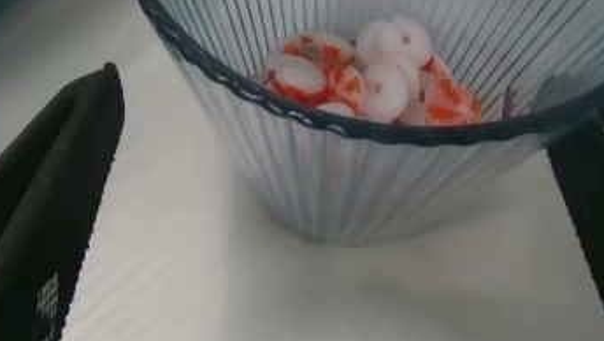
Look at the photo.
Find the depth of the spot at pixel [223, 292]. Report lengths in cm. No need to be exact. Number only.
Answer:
17
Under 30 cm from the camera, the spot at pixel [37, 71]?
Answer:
Yep
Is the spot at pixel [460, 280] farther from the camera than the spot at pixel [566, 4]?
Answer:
Yep
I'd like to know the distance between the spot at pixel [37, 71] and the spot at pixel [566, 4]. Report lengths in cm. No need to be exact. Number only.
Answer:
16
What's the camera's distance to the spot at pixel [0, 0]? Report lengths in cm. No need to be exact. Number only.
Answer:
19
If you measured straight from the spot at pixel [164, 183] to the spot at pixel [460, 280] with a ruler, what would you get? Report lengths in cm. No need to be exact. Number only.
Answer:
9
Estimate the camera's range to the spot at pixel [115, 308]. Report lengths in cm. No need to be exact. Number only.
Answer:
17
